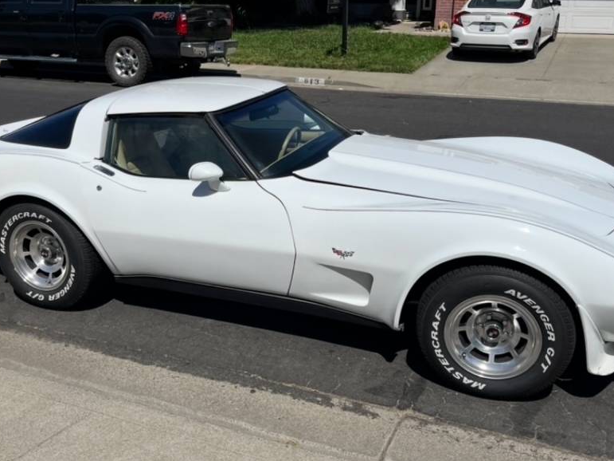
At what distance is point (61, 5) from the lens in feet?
46.2

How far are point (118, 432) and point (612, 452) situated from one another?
2185mm

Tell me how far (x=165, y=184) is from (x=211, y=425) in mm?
1377

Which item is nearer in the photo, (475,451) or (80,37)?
(475,451)

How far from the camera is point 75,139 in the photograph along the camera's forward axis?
15.0 feet

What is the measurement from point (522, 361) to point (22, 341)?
8.94ft

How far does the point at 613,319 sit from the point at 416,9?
23016mm

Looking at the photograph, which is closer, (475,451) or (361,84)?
(475,451)

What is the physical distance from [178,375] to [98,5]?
1136cm

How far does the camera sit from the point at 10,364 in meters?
4.15

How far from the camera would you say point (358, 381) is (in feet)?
13.2

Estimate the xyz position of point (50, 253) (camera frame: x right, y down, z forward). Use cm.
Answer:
(-157, 14, 475)

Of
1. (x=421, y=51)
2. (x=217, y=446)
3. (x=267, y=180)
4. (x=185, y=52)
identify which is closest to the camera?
(x=217, y=446)

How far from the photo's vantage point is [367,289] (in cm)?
385

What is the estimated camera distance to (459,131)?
10.2 metres

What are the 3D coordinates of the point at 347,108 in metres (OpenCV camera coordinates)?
(0.62, -1.87, 12.05)

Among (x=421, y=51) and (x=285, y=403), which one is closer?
(x=285, y=403)

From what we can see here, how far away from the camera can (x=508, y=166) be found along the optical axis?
4380 mm

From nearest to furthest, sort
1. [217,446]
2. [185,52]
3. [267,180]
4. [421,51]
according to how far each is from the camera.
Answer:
1. [217,446]
2. [267,180]
3. [185,52]
4. [421,51]

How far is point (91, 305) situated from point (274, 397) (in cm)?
160

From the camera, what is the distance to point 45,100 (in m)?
12.4

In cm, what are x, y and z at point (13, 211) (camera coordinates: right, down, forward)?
(-176, -11, 466)

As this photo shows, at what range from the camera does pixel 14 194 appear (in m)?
4.60
